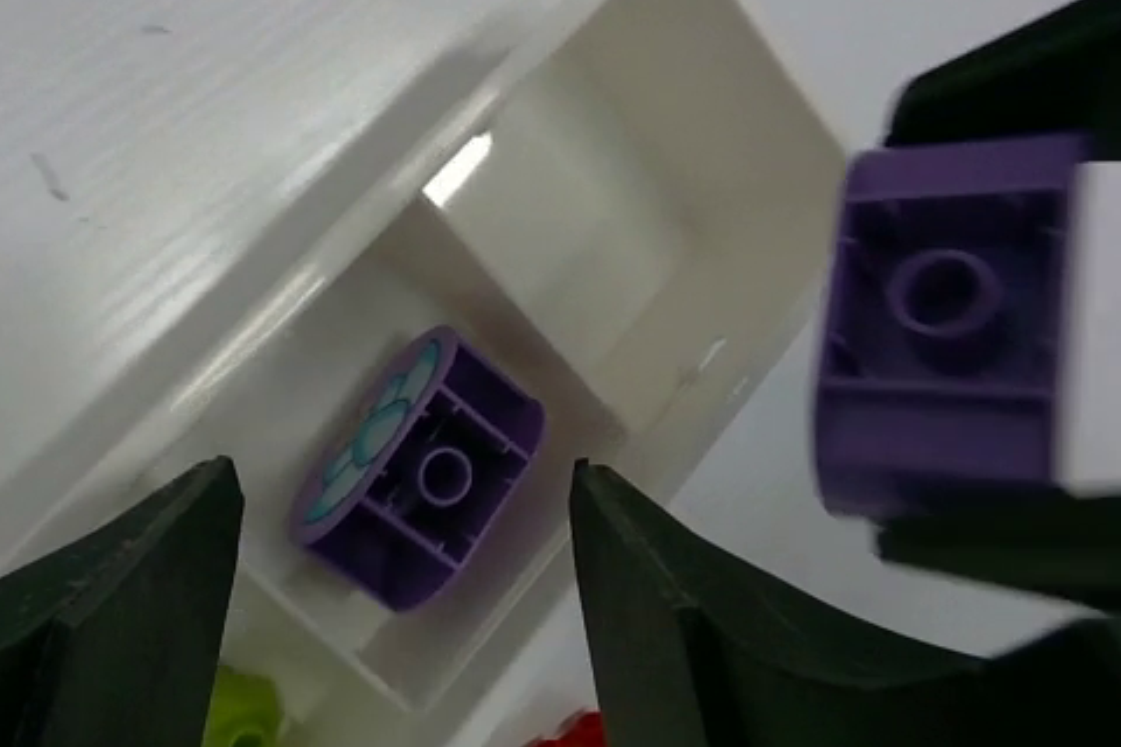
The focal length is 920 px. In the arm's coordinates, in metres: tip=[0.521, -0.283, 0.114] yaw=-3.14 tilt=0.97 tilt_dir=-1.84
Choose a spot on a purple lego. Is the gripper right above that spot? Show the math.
Purple lego: at (416, 468)
Going straight down, the gripper lands at: (285, 458)
Offset right in the picture: about 0.022 m
Offset up in the picture: about -0.002 m
Picture right, in the arm's axes = (cos(yaw), sin(yaw)) = (cos(-3.14), sin(-3.14)) = (-1.000, -0.002)
Picture up, in the arm's axes = (-sin(yaw), cos(yaw)) = (0.002, -1.000)
Move = offset right * picture right + offset up * picture up = 0.022 * (-1.000, -0.002) + (-0.002) * (0.002, -1.000) = (-0.022, 0.002) m
New position = tip + move = (0.521, -0.283) + (-0.022, 0.002) = (0.499, -0.281) m
Distance to move = sqrt((-0.022)^2 + 0.002^2) = 0.022 m
Lined up (within 0.02 m)? 0.022 >= 0.02, so no
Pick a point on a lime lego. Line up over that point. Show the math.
Lime lego: at (241, 743)
Going straight down, the gripper lands at: (285, 458)
Offset right in the picture: about -0.013 m
Offset up in the picture: about -0.066 m
Picture right, in the arm's axes = (cos(yaw), sin(yaw)) = (cos(-3.14), sin(-3.14)) = (-1.000, -0.002)
Picture up, in the arm's axes = (-sin(yaw), cos(yaw)) = (0.002, -1.000)
Move = offset right * picture right + offset up * picture up = -0.013 * (-1.000, -0.002) + (-0.066) * (0.002, -1.000) = (0.013, 0.066) m
New position = tip + move = (0.521, -0.283) + (0.013, 0.066) = (0.534, -0.217) m
Distance to move = sqrt(0.013^2 + 0.066^2) = 0.067 m
Lined up before moving (within 0.02 m)? 0.067 >= 0.02, so no
